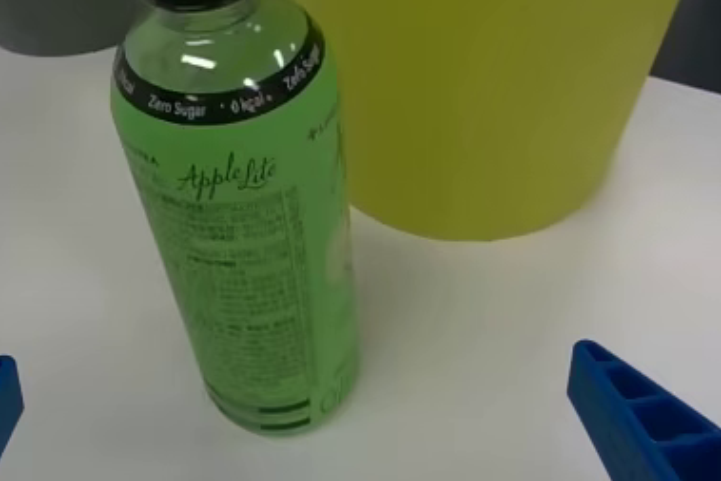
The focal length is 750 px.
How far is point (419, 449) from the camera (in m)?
0.279
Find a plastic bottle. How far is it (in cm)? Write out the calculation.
Pixel: (238, 168)
Opposite edges: (137, 186), (340, 119)
Size in pixels = sqrt((340 - 137)^2 + (186 - 119)^2) = 214 px
True size: about 5.8 cm
Depth = focal length * true size / size in pixels = 750 * 5.8 / 214 = 20.3 cm
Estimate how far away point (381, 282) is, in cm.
33.7
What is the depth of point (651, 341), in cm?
30.2
